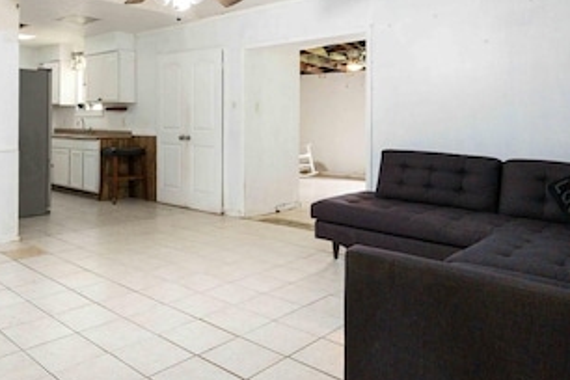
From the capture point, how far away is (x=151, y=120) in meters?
6.56

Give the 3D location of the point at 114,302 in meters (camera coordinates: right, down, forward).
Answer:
(-1.14, 0.74, 3.02)

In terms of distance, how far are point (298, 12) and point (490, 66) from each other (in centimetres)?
194

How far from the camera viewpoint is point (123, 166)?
6808 millimetres

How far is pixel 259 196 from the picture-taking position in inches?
235

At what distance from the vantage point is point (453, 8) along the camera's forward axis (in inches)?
166

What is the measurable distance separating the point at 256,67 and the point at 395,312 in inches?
172

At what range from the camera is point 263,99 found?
580cm

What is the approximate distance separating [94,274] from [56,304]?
59 cm

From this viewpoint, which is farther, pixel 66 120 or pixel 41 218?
pixel 66 120

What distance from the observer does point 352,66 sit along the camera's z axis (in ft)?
32.2

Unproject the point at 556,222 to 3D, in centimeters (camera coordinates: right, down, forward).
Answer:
(172, 18, 363)

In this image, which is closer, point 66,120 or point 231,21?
point 231,21

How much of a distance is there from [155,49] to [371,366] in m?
5.62

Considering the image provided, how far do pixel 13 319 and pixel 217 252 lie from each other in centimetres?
193

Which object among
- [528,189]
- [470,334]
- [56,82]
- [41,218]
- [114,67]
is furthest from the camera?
[56,82]

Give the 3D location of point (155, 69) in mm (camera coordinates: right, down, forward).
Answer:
(-1886, -1730, 6360)

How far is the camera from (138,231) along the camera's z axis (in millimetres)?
4899

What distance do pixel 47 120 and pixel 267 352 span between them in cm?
431

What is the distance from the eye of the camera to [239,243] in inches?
183

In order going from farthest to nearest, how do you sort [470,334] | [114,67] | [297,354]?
[114,67] > [297,354] > [470,334]

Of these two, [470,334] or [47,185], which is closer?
[470,334]

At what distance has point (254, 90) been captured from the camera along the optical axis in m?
5.65
